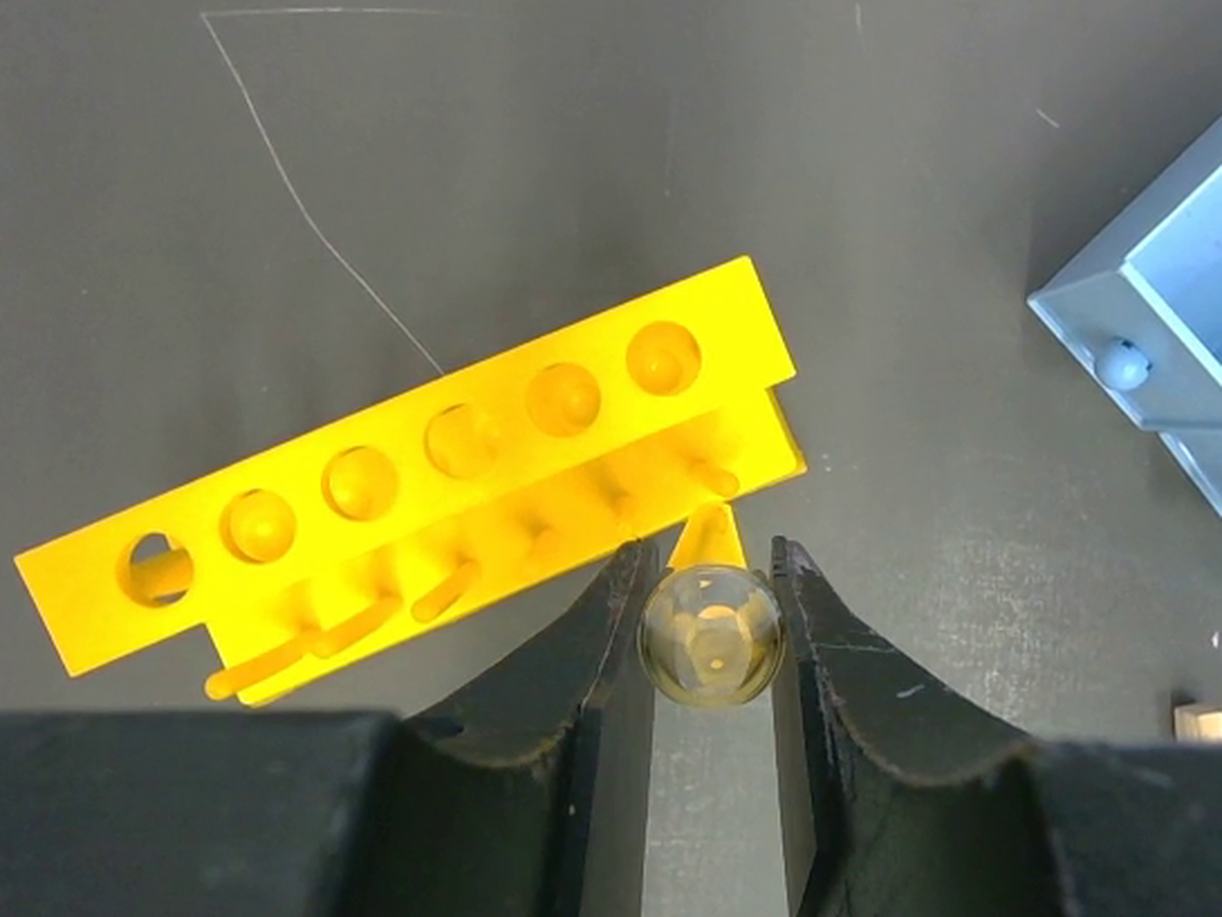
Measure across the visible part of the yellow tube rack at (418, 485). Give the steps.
Real size ≈ 23.0 cm
Opposite edges: (64, 662), (789, 355)
Size in the image = √((789 − 64)² + (662 − 355)²) = 787 px
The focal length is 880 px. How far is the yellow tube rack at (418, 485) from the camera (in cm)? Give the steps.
Depth = focal length × real size / size in the image = 880 × 23.0 / 787 = 25.7 cm
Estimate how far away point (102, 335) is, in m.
0.336
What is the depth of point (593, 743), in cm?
7.8
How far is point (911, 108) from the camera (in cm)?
35.2
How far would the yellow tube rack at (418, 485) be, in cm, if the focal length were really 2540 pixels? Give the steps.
Depth = focal length × real size / size in the image = 2540 × 23.0 / 787 = 74.2 cm
